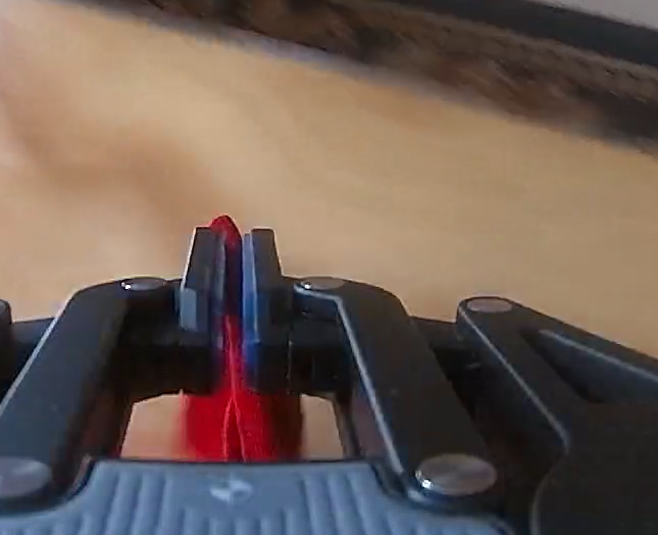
* **distant one of the point at (x=654, y=212), the point at (x=389, y=47):** the point at (x=389, y=47)
* **the point at (x=523, y=202) camera range:** 223 millimetres
* **the point at (x=390, y=206) distance from viewpoint:** 233 millimetres
* **the point at (x=390, y=206) ↔ the point at (x=523, y=202) distance:** 41 millimetres
* **far object the point at (x=414, y=13) vs the point at (x=77, y=129):** the point at (x=414, y=13)
* **point-to-point distance the point at (x=414, y=13)–the point at (x=568, y=60):** 197 millimetres
